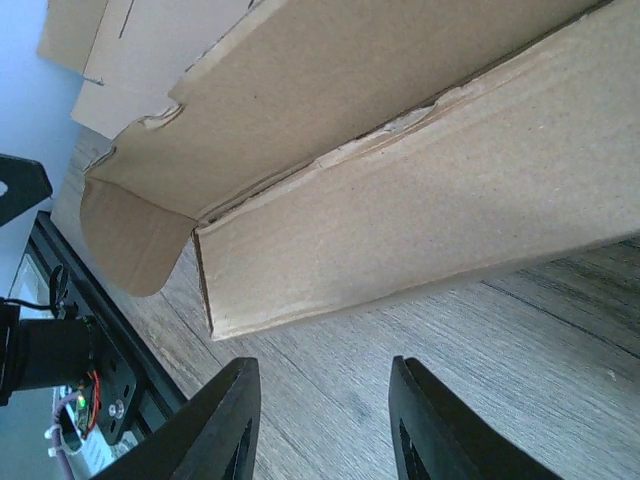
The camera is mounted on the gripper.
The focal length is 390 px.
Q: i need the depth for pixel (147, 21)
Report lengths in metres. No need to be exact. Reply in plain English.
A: Pixel (147, 21) sits about 0.45 meters away.
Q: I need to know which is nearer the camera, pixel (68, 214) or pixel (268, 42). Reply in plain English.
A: Pixel (268, 42) is nearer the lens.
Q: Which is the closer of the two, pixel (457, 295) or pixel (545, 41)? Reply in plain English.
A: That would be pixel (545, 41).
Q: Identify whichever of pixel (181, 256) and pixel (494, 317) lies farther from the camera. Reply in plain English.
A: Pixel (181, 256).
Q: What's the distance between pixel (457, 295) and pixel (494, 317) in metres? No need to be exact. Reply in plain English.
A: The distance is about 0.02 meters.
